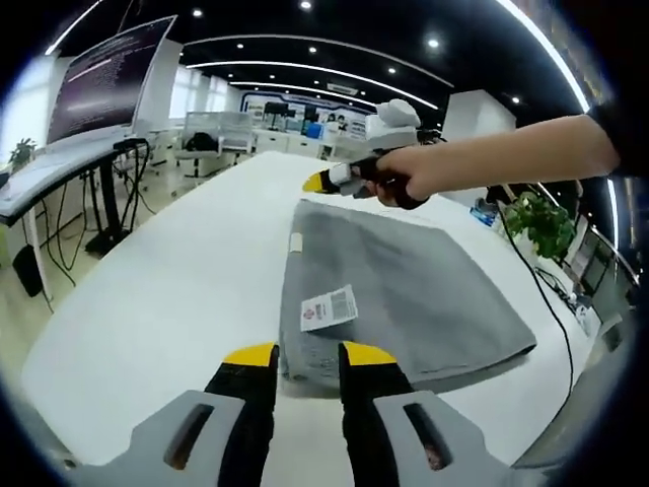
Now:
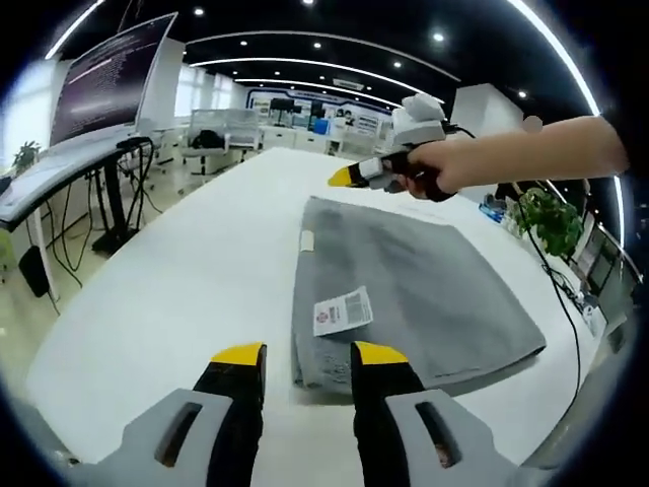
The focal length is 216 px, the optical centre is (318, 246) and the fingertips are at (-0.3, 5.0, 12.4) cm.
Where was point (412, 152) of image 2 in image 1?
[382, 158]
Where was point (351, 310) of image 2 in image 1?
[336, 307]
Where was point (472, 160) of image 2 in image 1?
[444, 165]
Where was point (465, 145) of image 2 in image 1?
[438, 150]
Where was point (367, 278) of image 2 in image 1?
[353, 278]
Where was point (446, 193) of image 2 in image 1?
[416, 200]
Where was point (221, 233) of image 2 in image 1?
[213, 234]
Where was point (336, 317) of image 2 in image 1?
[322, 313]
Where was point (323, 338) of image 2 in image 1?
[310, 334]
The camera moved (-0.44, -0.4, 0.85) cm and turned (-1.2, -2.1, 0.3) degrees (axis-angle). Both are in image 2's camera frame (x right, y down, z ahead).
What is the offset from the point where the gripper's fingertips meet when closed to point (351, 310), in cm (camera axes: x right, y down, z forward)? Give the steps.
In image 1: (336, 307)
Lens distortion: small
Without the rotation = (336, 307) rotated by (1.2, 2.1, -0.3) degrees = (344, 302)
Parallax in y = 302 - 310 = -8 px, too small to triangulate
Estimated depth ≈ 16.5 cm
Right of the camera ≈ 2.6 cm
Down from the camera ≈ 5.1 cm
Offset = (right, down, depth) - fingertips = (2.6, 5.1, 16.5) - (-0.3, 5.0, 12.4) = (2.9, 0.1, 4.1) cm
Between the fingers? no
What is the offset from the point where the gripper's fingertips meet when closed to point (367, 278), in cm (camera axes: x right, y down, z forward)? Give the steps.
In image 1: (353, 278)
Lens distortion: small
Without the rotation = (353, 278) rotated by (1.2, 2.1, -0.3) degrees = (361, 273)
Parallax in x = 361 - 367 = -6 px, too small to triangulate
Estimated depth ≈ 23.7 cm
Right of the camera ≈ 5.6 cm
Down from the camera ≈ 3.6 cm
Offset = (right, down, depth) - fingertips = (5.6, 3.6, 23.7) - (-0.3, 5.0, 12.4) = (5.9, -1.4, 11.3) cm
Between the fingers? no
